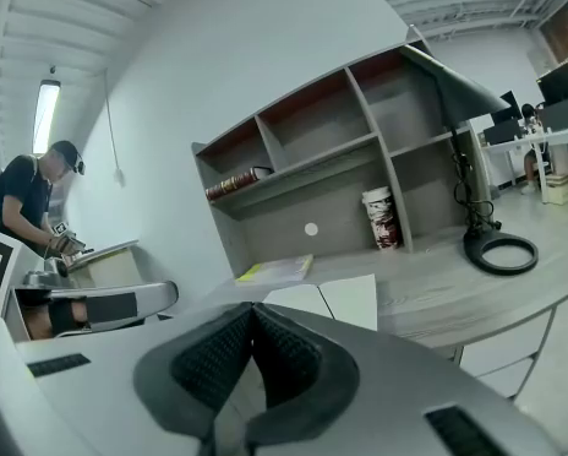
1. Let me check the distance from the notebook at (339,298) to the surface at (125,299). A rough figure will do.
~15 inches.
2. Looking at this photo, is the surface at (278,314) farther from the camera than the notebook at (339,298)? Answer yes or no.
No.
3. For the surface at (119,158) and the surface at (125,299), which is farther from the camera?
The surface at (119,158).
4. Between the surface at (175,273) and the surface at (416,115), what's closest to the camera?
The surface at (416,115).
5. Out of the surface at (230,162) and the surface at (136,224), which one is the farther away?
The surface at (136,224).
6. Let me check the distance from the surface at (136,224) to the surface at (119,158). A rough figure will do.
~22 inches.
